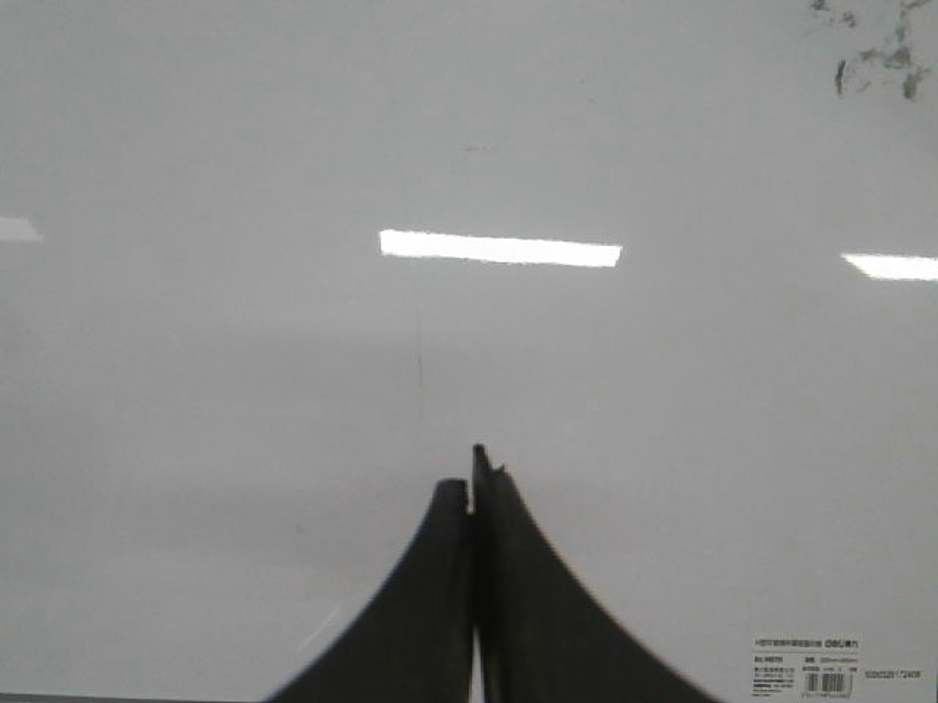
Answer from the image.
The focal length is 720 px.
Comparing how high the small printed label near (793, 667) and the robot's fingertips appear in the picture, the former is lower.
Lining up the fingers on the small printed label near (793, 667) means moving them 5.8 in to the right and 7.4 in down.
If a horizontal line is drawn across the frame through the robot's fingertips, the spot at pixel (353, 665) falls below it.
